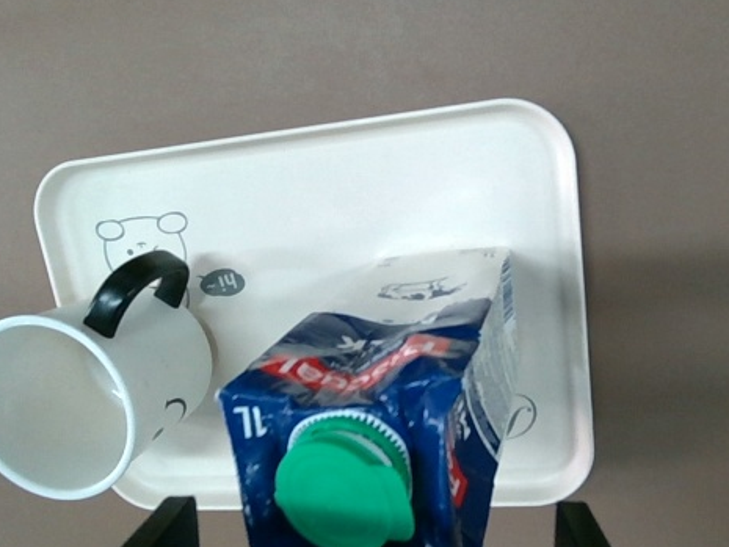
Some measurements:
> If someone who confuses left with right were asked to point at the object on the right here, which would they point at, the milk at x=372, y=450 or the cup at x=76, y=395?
the cup
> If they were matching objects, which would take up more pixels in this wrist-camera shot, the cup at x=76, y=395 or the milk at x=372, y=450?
the milk
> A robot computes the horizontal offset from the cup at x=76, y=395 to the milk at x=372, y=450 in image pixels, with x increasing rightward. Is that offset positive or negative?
positive
